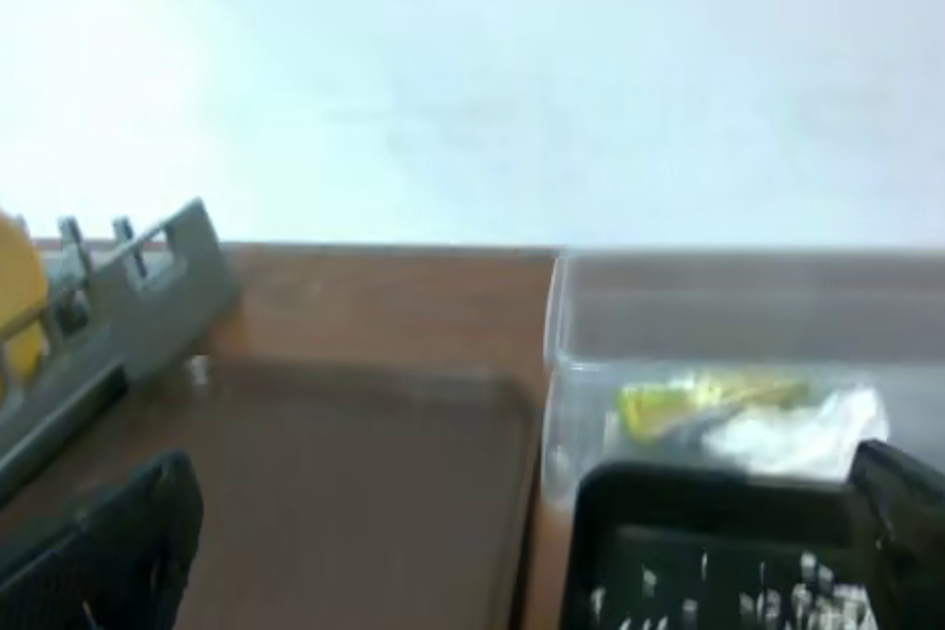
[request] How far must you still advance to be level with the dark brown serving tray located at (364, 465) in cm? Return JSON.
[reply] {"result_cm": 24.7}
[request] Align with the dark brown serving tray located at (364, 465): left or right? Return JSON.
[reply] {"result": "left"}
